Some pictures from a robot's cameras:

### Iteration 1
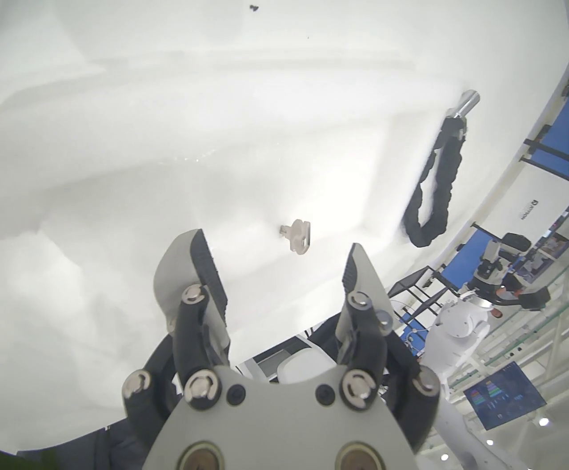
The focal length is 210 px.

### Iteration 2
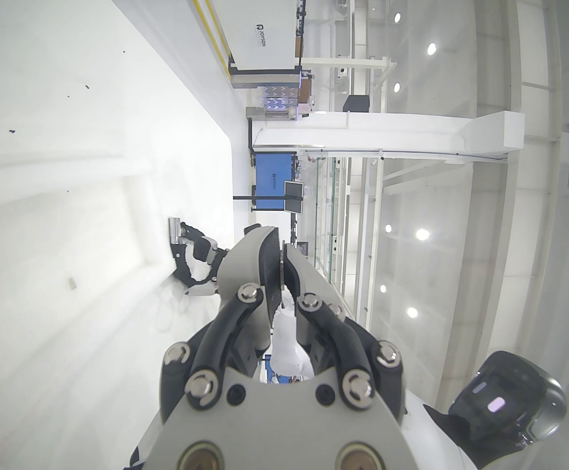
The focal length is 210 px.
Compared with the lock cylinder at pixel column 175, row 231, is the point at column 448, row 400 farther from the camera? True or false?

True.

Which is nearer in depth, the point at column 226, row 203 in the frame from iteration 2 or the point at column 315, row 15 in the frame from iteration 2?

Pretty sure it's the point at column 226, row 203 in the frame from iteration 2.

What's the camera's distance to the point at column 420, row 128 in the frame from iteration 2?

Roughly 141.5 inches from the viewpoint.

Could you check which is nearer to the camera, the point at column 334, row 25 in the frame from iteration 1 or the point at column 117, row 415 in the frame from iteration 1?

The point at column 334, row 25 in the frame from iteration 1 sits closer.

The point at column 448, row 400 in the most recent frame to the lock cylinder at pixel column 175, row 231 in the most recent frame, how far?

Around 246.6 inches.

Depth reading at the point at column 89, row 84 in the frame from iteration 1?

Maybe 3.0 inches.

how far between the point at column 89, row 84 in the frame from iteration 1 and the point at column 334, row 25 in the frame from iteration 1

About 5.0 inches, straight-line.

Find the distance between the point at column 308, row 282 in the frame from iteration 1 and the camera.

Roughly 7.8 inches from the viewpoint.

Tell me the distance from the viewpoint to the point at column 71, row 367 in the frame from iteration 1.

Approximately 6.2 inches.

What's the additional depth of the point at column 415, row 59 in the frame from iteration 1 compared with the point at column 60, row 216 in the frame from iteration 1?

2.8 inches.

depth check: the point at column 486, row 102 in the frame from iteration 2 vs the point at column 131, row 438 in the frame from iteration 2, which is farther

That's the point at column 486, row 102 in the frame from iteration 2.

